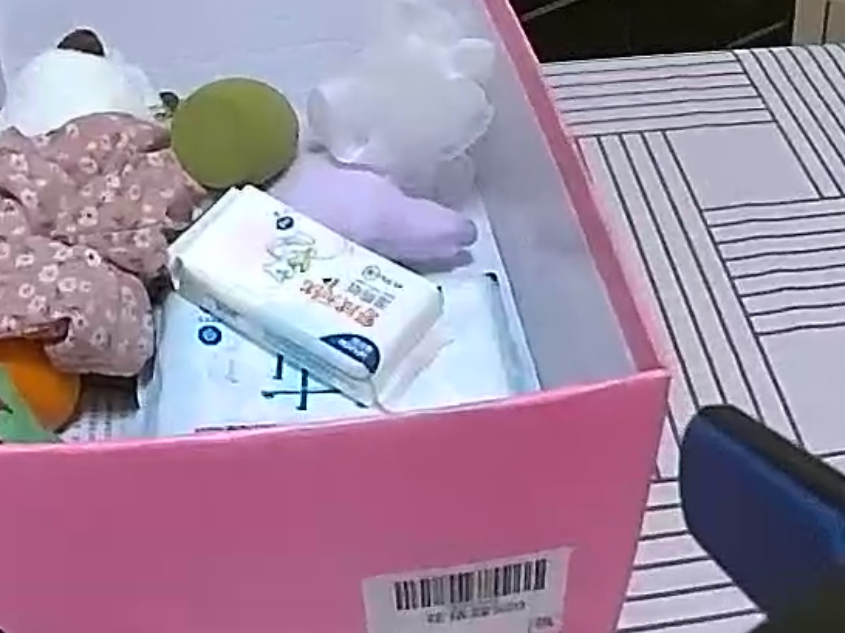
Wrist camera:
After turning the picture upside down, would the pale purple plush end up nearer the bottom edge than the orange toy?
yes
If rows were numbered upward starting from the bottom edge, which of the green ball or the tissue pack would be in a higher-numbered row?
the green ball
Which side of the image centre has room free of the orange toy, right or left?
right
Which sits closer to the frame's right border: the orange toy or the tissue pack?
the tissue pack
